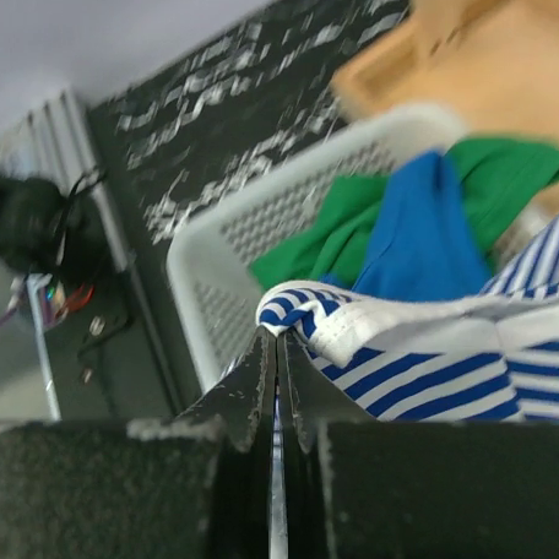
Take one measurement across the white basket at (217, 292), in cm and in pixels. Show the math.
Physical size ≈ 24.9 cm
Edges: (182, 323), (399, 106)
Size in the image = sqrt((399 - 182)^2 + (323 - 106)^2) = 307 px
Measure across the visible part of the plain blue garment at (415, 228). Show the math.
Physical size ≈ 7.3 cm
Edges: (379, 216), (477, 249)
Size in the image = sqrt((477 - 379)^2 + (249 - 216)^2) = 103 px
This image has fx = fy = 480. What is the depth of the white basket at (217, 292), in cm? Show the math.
Depth = focal length * physical size / size in the image = 480 * 24.9 / 307 = 38.9 cm
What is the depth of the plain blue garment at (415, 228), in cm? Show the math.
Depth = focal length * physical size / size in the image = 480 * 7.3 / 103 = 34.0 cm
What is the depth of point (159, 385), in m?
0.48
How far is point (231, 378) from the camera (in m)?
0.10
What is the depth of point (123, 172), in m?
0.61
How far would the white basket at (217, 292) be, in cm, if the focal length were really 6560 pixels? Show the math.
Depth = focal length * physical size / size in the image = 6560 * 24.9 / 307 = 532.1 cm
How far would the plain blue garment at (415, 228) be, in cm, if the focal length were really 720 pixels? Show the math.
Depth = focal length * physical size / size in the image = 720 * 7.3 / 103 = 51.0 cm
